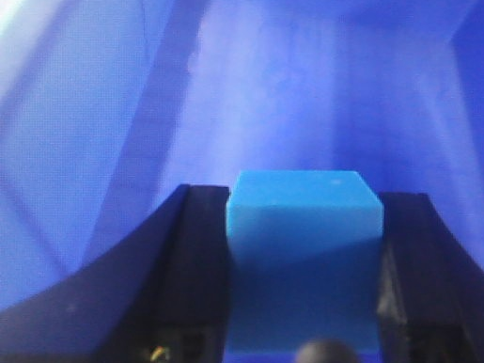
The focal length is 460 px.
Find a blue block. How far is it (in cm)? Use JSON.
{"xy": [305, 228], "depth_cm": 9.5}
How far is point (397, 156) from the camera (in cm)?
41.5
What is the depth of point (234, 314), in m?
0.098
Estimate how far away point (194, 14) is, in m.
0.470
